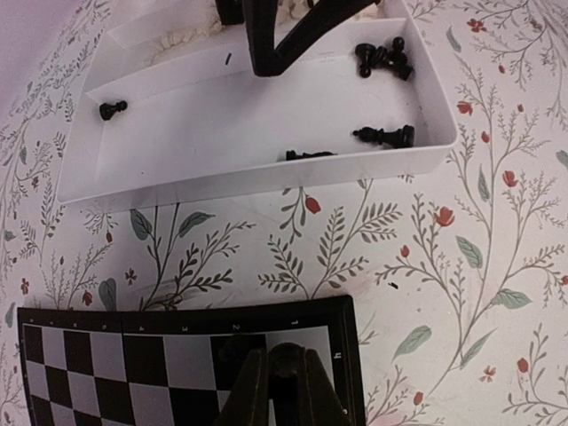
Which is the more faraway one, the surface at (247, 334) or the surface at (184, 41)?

The surface at (184, 41).

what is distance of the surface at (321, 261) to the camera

0.168 m.

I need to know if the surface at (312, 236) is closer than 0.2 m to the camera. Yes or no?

Yes.

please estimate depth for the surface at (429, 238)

0.159 m.

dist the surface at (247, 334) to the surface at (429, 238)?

0.115 m.

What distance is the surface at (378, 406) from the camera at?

0.139 m.

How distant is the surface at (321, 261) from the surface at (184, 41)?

0.223 m.

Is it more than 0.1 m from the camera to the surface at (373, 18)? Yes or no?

Yes.

